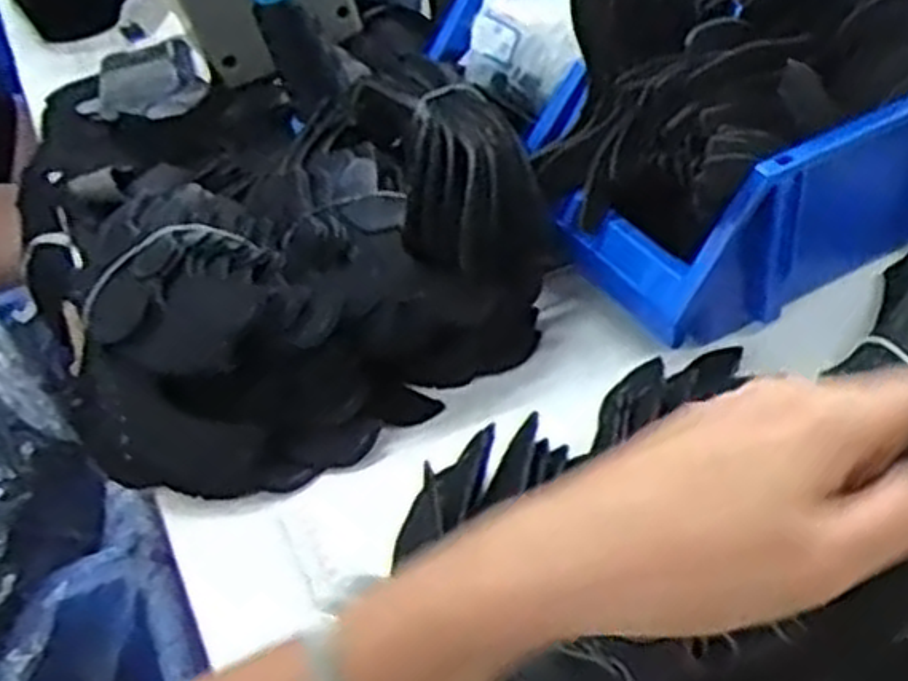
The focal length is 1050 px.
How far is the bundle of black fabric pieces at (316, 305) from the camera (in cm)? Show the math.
Endpoints: (25, 275), (543, 275)
Actual size ≈ 31.0 cm
Size in pixels = 543 - 25 = 518 px
Distance from the camera = focal length × actual size / size in pixels = 1050 × 31.0 / 518 = 62.8 cm
